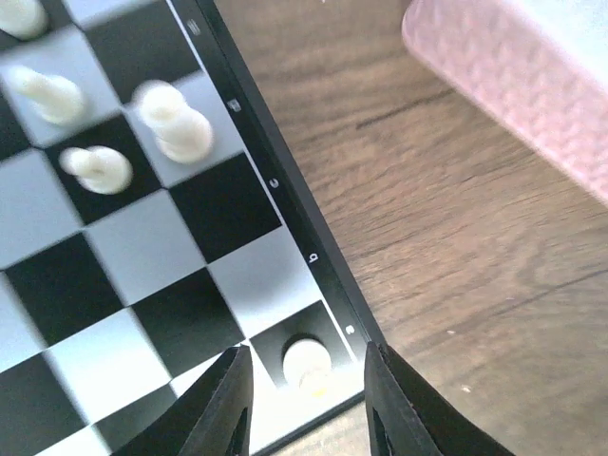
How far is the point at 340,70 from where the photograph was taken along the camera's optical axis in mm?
159

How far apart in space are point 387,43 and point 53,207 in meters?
0.148

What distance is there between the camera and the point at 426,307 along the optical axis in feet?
0.548

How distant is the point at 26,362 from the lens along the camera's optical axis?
5.09 inches

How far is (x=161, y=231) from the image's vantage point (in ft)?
0.442

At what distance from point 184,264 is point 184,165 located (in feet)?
0.118

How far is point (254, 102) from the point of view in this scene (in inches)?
5.47

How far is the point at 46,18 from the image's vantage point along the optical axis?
5.03 inches

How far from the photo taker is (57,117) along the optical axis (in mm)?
127

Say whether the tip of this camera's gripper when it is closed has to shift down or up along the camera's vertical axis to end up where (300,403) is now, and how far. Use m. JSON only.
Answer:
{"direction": "down", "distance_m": 0.033}

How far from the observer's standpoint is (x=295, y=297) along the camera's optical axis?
0.142 m

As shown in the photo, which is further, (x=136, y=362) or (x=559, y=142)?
(x=559, y=142)

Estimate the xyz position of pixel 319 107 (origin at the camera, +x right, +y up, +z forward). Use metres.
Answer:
(0.005, 0.053, 0.159)

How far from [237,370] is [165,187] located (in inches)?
3.10

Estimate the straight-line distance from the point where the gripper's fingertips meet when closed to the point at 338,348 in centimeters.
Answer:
5.2

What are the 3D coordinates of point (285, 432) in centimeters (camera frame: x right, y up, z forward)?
(-0.9, -7.8, 14.3)

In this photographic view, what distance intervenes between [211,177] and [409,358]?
116mm

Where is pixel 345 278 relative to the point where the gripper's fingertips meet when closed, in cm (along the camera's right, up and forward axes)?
(1.4, 1.6, 5.0)

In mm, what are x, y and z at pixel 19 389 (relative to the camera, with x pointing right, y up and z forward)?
(-101, -55, 129)

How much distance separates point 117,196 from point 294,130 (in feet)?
0.241

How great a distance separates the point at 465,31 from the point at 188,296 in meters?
0.140

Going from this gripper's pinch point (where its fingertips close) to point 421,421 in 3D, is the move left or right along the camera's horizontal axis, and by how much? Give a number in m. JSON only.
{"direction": "right", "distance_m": 0.018}

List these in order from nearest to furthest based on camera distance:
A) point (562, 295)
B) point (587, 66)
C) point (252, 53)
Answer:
1. point (587, 66)
2. point (252, 53)
3. point (562, 295)

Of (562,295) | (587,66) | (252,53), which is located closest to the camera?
(587,66)

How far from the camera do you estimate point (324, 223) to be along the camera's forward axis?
0.473ft

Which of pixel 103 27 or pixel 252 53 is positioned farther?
pixel 252 53

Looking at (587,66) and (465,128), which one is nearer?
(587,66)
